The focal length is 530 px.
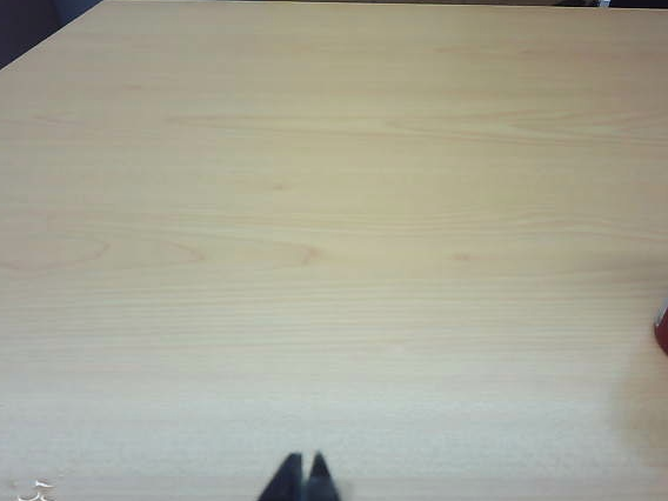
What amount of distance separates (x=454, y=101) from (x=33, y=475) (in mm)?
453

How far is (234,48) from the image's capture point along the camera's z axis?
66.2 cm

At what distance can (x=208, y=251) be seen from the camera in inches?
13.39

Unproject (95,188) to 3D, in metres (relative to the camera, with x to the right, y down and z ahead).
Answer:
(-0.175, -0.045, 0.404)

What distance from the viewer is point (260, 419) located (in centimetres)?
24.0

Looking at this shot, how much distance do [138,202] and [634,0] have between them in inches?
52.24

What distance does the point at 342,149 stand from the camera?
17.58 inches

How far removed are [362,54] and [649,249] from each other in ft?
1.381

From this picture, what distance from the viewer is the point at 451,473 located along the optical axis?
216 millimetres

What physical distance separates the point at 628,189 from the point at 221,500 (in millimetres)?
344

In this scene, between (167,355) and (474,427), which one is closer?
(474,427)

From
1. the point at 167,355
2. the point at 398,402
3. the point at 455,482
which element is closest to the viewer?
the point at 455,482

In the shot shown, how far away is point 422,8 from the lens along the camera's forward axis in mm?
802

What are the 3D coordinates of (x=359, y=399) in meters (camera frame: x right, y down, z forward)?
(0.012, 0.069, 0.246)

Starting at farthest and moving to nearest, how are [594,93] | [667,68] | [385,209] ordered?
1. [667,68]
2. [594,93]
3. [385,209]

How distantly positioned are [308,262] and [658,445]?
20.1 centimetres

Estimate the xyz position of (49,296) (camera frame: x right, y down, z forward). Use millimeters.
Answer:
(-160, 26, 310)

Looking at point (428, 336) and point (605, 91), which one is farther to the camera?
point (605, 91)

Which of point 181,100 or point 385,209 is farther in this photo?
point 181,100

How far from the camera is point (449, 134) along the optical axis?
18.32 inches

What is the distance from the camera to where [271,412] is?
0.242 metres

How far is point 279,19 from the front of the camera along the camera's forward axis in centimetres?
76.2

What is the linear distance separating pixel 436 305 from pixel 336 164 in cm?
17.4
